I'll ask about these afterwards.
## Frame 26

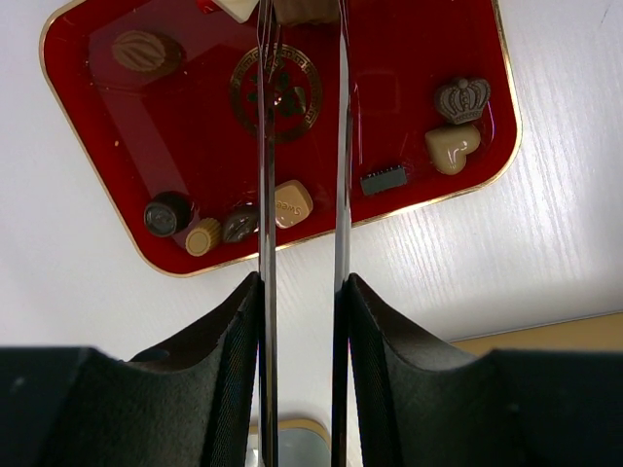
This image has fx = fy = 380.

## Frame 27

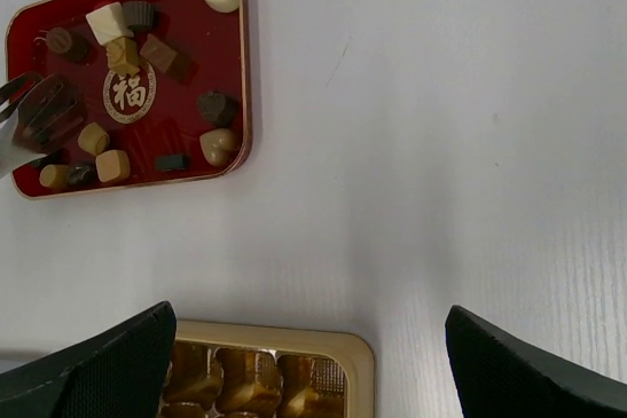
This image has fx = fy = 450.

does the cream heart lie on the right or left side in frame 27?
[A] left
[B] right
A
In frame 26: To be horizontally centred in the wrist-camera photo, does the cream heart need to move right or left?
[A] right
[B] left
B
